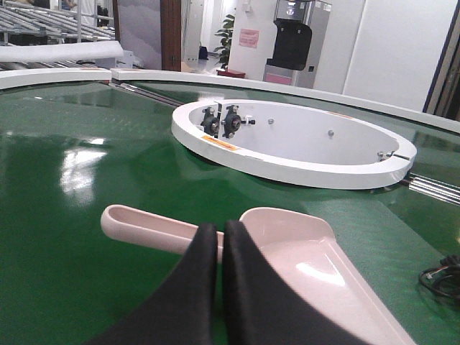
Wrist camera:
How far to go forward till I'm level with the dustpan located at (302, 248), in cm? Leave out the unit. 26.6
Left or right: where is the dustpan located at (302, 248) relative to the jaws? right
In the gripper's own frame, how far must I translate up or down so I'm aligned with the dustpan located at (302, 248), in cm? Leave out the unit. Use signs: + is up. -19.7
